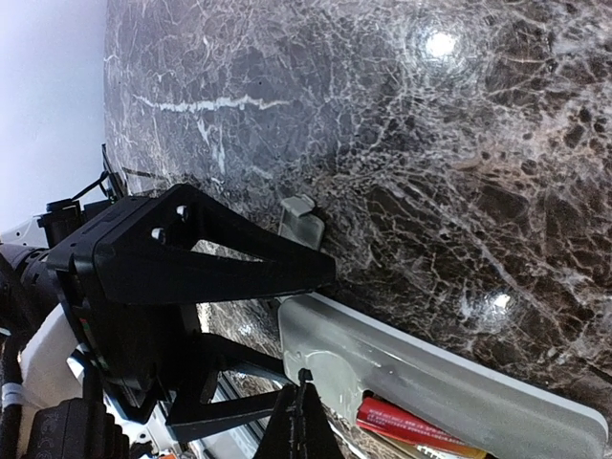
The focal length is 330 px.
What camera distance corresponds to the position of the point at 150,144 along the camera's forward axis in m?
0.29

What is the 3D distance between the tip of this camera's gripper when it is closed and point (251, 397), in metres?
0.06

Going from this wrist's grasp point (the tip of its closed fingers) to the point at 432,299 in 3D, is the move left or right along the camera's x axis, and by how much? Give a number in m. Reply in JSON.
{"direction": "right", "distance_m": 0.042}

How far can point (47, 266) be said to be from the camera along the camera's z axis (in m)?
0.09

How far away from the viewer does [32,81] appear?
1.366 ft

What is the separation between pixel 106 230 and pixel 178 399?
0.09 metres

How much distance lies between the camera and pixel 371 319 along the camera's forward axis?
114 mm

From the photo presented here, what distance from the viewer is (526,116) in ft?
0.20

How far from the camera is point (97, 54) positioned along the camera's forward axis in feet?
1.51

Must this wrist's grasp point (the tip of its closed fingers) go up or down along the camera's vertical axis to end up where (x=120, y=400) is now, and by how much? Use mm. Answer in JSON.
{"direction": "down", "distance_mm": 28}

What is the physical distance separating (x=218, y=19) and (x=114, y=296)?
150mm

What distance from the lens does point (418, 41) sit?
77 mm

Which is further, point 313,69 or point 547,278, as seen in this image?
point 313,69

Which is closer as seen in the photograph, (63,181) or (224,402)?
(224,402)

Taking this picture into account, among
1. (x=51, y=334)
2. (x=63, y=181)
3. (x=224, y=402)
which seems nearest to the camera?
(x=51, y=334)

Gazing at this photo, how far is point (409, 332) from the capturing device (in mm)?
106

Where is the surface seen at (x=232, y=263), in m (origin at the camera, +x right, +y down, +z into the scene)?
(-0.021, 0.011, 0.106)

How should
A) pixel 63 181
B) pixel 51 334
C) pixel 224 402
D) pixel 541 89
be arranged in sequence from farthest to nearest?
pixel 63 181 → pixel 224 402 → pixel 51 334 → pixel 541 89

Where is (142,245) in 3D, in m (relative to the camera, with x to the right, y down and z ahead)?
(-0.051, 0.005, 0.100)

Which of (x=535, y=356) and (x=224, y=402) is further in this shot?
(x=224, y=402)

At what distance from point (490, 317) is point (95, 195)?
0.65m

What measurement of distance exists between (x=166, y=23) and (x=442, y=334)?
0.27m

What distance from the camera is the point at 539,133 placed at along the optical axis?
0.197 feet

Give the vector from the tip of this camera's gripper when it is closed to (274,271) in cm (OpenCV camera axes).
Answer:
(-0.8, -3.8, 1.7)

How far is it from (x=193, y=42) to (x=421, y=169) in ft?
0.55

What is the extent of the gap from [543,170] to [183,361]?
0.17 metres

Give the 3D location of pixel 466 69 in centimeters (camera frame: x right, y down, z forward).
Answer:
(4.4, -4.2, 7.0)
